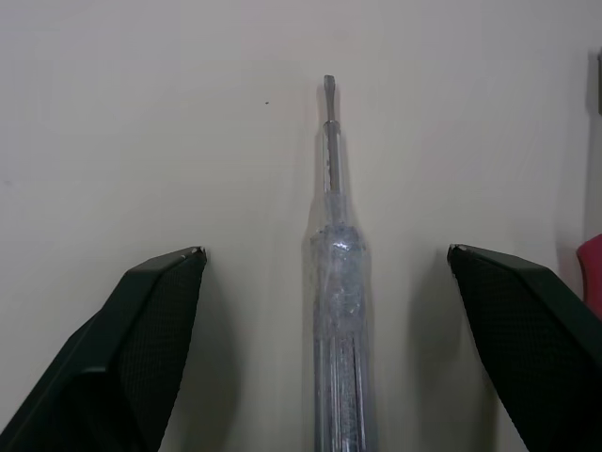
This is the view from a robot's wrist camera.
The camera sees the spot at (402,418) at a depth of 9.0 cm.
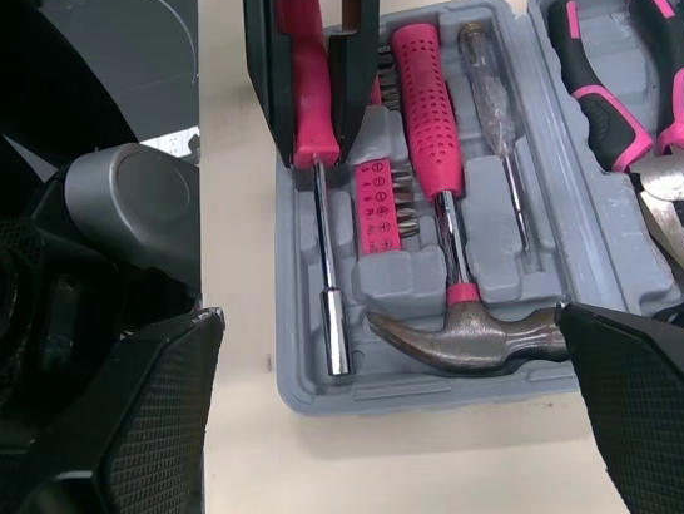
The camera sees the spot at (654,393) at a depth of 6.9 cm.
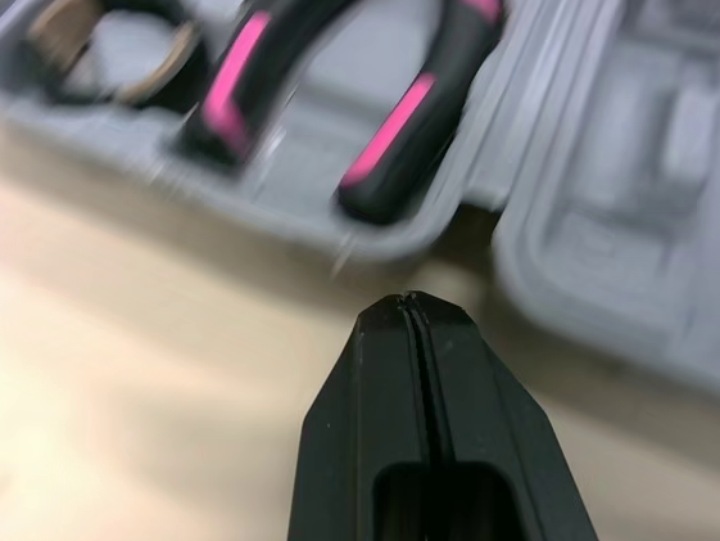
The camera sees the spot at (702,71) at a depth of 11.3 cm.
